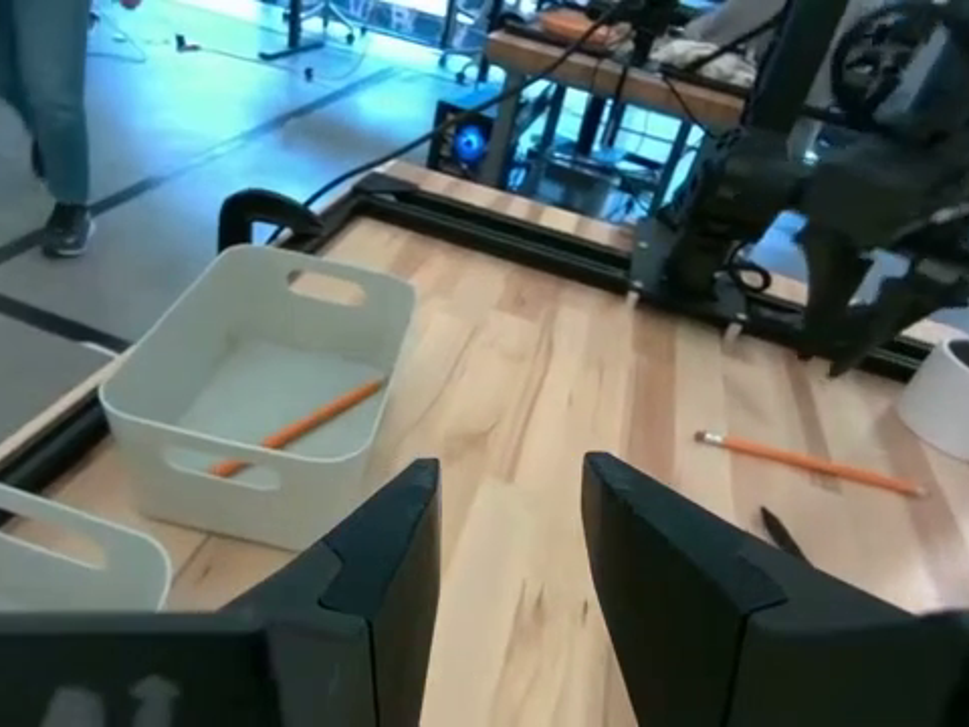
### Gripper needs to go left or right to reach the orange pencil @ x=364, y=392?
left

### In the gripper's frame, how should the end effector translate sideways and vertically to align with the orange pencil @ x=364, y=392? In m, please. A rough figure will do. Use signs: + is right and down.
-0.07, 0.12

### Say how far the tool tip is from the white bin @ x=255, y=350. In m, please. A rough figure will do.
0.42

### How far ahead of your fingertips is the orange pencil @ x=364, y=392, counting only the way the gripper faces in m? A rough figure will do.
0.34

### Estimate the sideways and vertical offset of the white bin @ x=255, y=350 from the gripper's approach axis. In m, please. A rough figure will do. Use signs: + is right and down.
-0.16, 0.10

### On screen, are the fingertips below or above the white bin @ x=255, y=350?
below

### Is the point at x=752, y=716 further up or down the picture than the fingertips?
down

